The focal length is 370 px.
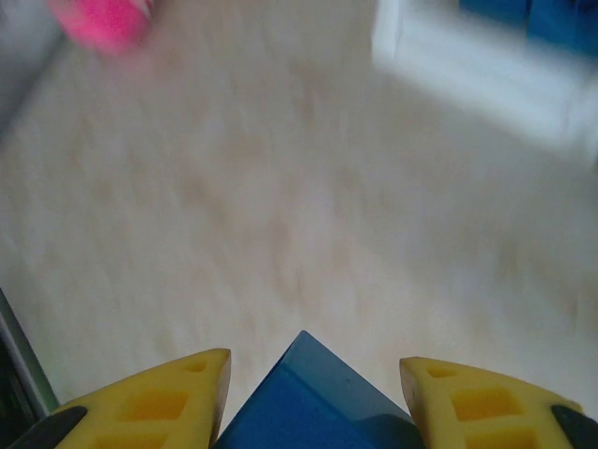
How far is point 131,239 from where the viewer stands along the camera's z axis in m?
0.291

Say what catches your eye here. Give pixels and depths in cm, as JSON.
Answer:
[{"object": "single blue lego", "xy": [309, 408], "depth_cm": 7.1}]

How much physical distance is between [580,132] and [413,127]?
0.085 metres

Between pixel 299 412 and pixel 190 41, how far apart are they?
329mm

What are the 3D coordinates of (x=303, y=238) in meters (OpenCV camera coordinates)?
(0.003, 0.008, 0.230)

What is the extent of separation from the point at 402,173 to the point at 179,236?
16.3 centimetres

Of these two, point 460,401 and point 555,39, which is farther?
point 555,39

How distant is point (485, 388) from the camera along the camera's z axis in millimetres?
69

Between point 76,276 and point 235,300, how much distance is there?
0.527ft

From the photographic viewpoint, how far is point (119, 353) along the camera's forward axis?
26.8 cm

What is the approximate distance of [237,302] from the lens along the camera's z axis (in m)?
0.238

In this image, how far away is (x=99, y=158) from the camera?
1.089ft

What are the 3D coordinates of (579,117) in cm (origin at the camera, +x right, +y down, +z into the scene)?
(11.4, -4.3, 14.9)

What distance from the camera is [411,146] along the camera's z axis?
0.707 feet

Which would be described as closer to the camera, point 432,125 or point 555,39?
point 555,39

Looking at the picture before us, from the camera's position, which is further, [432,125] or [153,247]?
[153,247]

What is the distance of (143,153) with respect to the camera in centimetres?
30.9

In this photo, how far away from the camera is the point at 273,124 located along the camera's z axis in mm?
260
